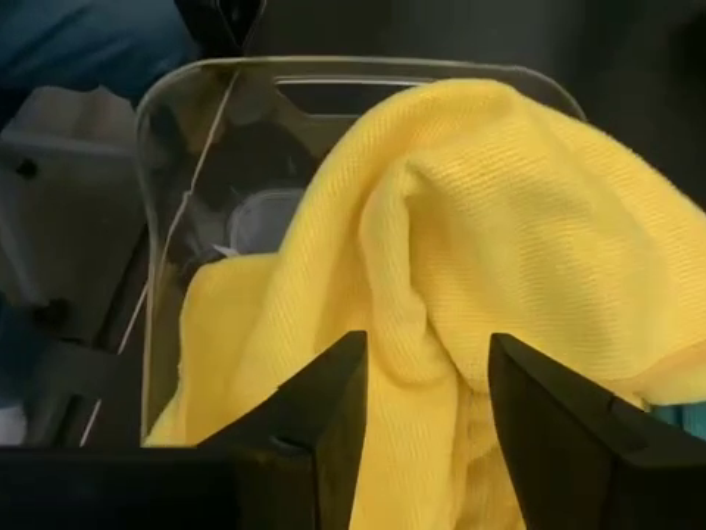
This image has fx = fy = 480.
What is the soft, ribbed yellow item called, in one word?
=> Towel
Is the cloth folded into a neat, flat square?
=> No, it's loosely bunched.
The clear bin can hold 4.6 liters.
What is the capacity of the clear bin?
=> 4.6 liters
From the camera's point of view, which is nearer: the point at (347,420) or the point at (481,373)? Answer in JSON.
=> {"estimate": "point at (347,420)"}
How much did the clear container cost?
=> Can't tell from the photo.
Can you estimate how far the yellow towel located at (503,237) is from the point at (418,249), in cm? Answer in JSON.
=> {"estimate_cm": 3.1}
